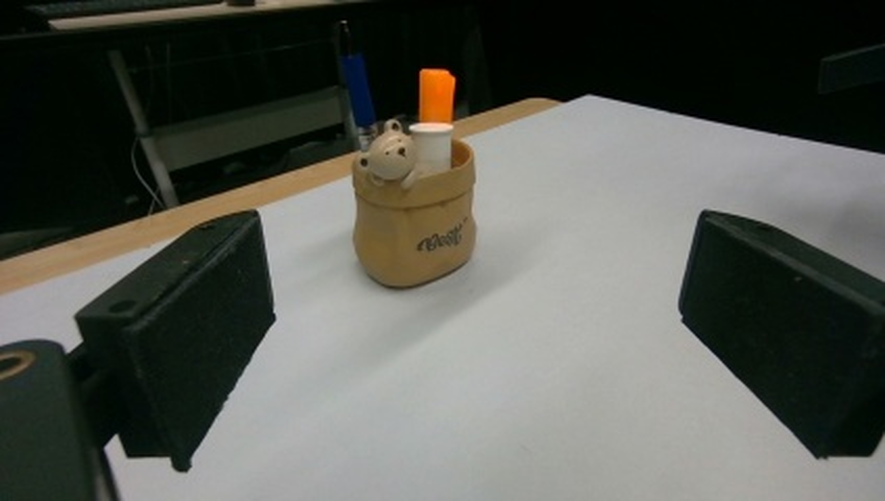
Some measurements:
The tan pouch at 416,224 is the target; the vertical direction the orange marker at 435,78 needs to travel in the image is down.
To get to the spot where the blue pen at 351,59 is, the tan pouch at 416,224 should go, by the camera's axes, 1 in to the left, 3 in up and 2 in back.
